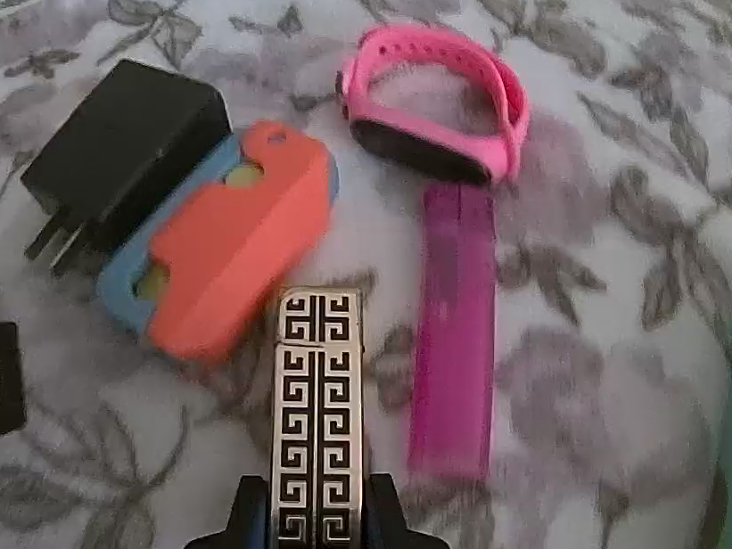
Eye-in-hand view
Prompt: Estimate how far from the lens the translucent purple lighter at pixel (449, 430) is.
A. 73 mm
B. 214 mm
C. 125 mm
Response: C

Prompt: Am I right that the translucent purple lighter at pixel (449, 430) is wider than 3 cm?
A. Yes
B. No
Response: B

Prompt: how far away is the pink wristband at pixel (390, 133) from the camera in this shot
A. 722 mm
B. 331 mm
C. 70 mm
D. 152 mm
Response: D

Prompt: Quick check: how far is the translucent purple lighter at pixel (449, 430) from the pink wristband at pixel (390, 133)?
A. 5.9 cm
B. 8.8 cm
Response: B

